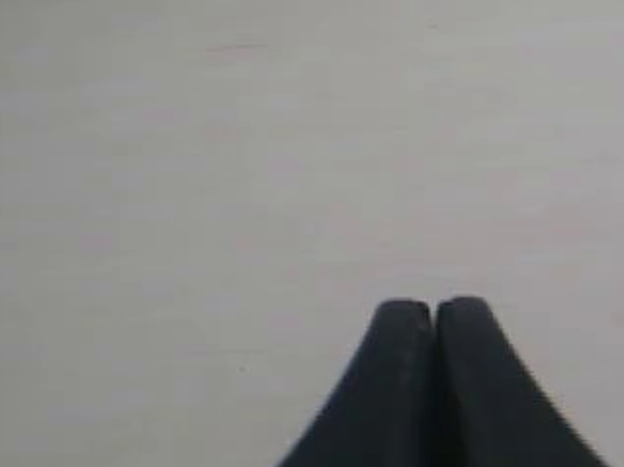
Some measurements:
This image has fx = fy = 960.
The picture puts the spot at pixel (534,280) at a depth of 15.2 inches.
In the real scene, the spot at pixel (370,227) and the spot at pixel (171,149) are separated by 4.8 inches, point to point.
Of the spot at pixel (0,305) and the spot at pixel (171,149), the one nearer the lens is the spot at pixel (0,305).
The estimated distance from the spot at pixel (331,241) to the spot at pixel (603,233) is 4.6 inches.
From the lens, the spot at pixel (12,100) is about 21.5 inches away.
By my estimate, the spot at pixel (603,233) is 15.8 inches from the camera.
